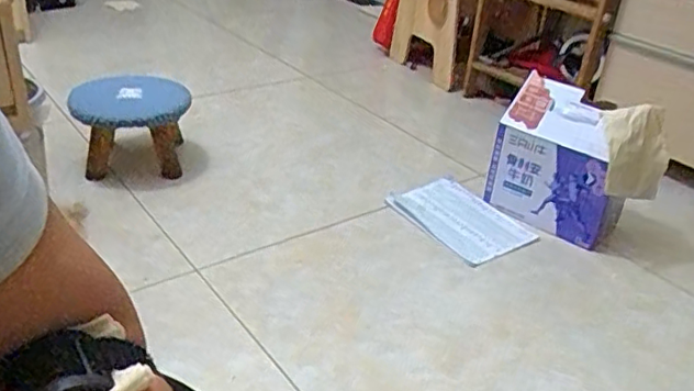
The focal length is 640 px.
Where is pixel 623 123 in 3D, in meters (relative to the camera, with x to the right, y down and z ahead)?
(0.569, -0.148, 1.318)

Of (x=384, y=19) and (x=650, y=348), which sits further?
(x=384, y=19)

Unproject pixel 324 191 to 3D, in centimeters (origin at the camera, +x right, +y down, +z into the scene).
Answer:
(-5.4, -0.9, 154.2)

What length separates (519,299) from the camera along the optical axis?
1243mm

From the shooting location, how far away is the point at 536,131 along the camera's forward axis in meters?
1.38

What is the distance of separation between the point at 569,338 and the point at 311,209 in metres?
0.63

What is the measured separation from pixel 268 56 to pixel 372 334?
1.74 m

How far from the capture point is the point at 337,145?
1724mm

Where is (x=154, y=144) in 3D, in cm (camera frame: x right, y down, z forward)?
(-45.4, -12.0, 150.5)

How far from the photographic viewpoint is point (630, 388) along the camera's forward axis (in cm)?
107.4

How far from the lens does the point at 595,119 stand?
1.31 meters

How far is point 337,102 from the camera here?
6.776ft

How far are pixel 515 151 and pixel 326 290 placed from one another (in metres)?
0.52

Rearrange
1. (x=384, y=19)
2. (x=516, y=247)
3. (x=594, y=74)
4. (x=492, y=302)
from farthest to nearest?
(x=384, y=19) > (x=594, y=74) > (x=516, y=247) > (x=492, y=302)

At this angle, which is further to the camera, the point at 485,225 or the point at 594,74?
the point at 594,74

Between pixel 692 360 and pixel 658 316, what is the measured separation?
0.12 m

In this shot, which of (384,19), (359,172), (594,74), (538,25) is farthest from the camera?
(384,19)

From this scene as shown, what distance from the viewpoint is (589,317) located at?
47.82 inches

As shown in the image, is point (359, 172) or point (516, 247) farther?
point (359, 172)

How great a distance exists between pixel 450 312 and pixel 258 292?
359 millimetres

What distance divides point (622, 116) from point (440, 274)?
0.50 meters

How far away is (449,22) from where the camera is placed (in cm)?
208.7

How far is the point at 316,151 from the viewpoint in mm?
1699
